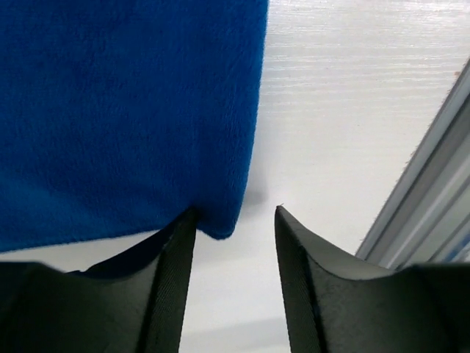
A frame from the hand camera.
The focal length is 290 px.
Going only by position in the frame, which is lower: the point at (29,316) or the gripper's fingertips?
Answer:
the point at (29,316)
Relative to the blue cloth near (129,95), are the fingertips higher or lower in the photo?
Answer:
lower
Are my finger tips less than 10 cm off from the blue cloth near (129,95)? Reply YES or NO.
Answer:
YES
